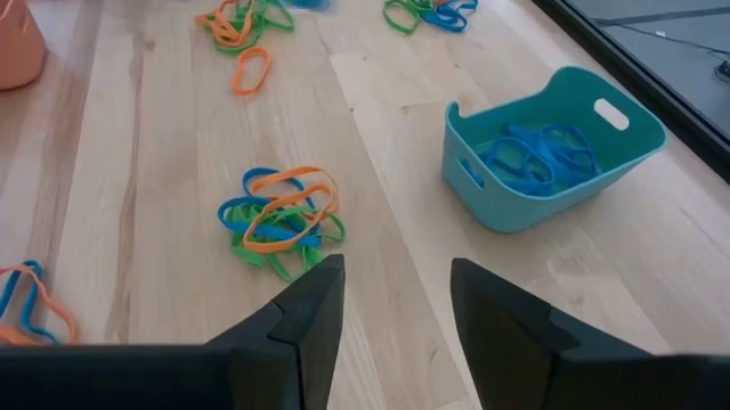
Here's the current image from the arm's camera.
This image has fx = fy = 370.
Question: What lateral offset separates the teal basket at (x=508, y=210) from the gripper's fingertips? I need it in inches. Reply in plain English.
Answer: 3.3in to the right, roughly.

Question: What lateral offset separates the orange basket at (x=21, y=38) from the gripper's fingertips? I need it in inches. Reply in plain English.
Answer: 12.5in to the left, roughly.

Question: Would moving the gripper 16in in its pointing direction leave it still before the orange basket at (x=21, y=38)? Return a boolean.
Answer: false

